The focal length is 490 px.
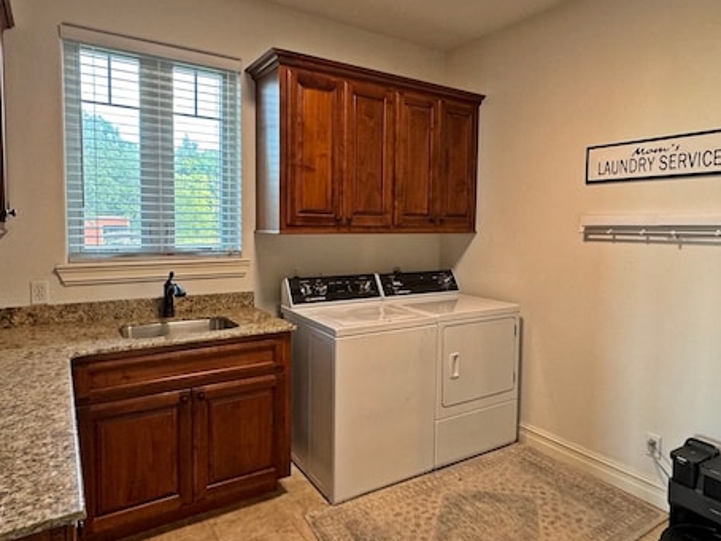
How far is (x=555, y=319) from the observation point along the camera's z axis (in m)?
3.03

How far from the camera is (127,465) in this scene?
86.8 inches

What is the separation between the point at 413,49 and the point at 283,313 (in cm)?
218

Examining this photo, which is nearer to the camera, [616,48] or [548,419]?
[616,48]

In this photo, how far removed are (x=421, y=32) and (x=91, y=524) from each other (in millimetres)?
3405

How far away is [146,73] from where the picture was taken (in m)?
2.70

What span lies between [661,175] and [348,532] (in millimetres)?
2329

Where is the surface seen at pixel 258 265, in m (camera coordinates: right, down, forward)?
(-0.64, -0.03, 3.11)

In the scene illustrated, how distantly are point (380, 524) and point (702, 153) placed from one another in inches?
92.2

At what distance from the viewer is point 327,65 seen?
278cm

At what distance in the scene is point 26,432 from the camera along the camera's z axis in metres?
1.25

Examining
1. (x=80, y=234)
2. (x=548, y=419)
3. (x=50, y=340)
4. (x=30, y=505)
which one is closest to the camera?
(x=30, y=505)

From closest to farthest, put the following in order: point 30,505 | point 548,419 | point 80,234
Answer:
point 30,505 → point 80,234 → point 548,419

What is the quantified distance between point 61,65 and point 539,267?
290 centimetres

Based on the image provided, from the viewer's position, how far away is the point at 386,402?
2.69 meters

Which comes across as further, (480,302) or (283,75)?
(480,302)

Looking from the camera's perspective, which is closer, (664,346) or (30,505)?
(30,505)

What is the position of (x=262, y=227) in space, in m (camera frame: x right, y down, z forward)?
(-0.59, -0.26, 2.98)

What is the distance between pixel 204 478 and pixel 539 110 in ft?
9.28

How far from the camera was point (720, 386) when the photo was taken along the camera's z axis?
7.48 ft

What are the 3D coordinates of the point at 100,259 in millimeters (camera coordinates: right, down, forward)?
(-1387, -63, 2661)

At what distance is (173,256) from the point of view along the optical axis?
2.85 m

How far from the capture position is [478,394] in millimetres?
3041
